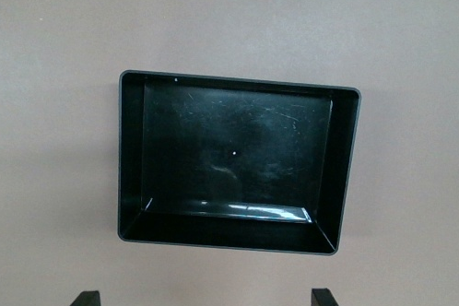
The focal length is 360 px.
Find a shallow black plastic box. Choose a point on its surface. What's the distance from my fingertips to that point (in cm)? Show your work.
Where the fingertips would meet: at (206, 295), depth ≈ 16.4 cm
Shallow black plastic box: at (232, 163), depth ≈ 59.1 cm
Ahead = object depth - fingertip depth = 59.1 - 16.4 = 42.7 cm
Right of the fingertips ≈ 1.5 cm
Down from the fingertips ≈ -6.3 cm
Distance = √(ahead² + right² + down²) = √(42.7² + 1.5² + (-6.3)²) = 43.2 cm
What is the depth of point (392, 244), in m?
0.620
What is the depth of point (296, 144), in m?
0.583
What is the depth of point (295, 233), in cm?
56.9
